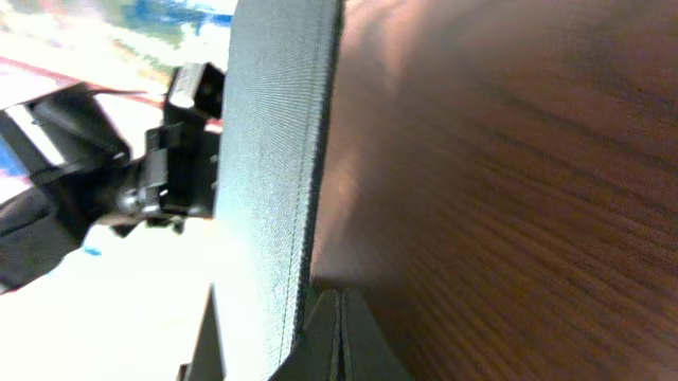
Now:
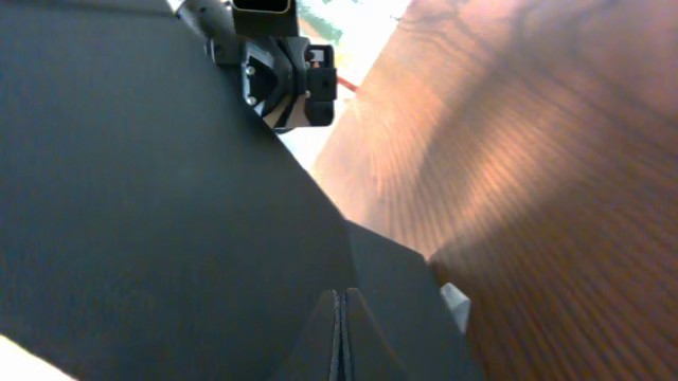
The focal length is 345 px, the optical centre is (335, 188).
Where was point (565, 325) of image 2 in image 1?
[409, 299]
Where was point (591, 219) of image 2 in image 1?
[408, 199]
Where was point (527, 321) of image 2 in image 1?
[385, 306]
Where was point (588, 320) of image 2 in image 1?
[422, 288]
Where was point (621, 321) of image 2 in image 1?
[440, 280]
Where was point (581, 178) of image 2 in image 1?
[395, 165]
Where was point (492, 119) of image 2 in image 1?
[331, 129]
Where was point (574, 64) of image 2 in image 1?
[374, 69]
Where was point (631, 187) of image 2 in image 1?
[426, 164]
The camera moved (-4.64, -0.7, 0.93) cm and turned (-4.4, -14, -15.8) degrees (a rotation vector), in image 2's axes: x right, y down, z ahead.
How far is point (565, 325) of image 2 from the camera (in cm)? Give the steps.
Same point in image 1: (409, 299)
Lens distortion: small
With the camera's turn undone = (409, 299) rotated by (4.4, 14, 15.8) degrees = (467, 306)
Disparity in x = 467 - 565 = -98 px
Pixels from centre = 467 - 335 = 132 px
Depth = (focal length × move right - pixels from centre × move ahead) / disparity = (345 × (-4.64) - 132 × 0.93) / (-98) = (-1600.8 - 122.76) / (-98) = -1723.56 / (-98) = 17.6 cm
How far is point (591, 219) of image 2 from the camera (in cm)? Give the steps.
Same point in image 1: (408, 199)
Lens distortion: small
With the camera's turn undone = (408, 199) rotated by (4.4, 14, 15.8) degrees = (499, 206)
Disparity in x = 499 - 591 = -92 px
Pixels from centre = 499 - 335 = 164 px
Depth = (focal length × move right - pixels from centre × move ahead) / disparity = (345 × (-4.64) - 164 × 0.93) / (-92) = (-1600.8 - 152.52) / (-92) = -1753.32 / (-92) = 19.1 cm
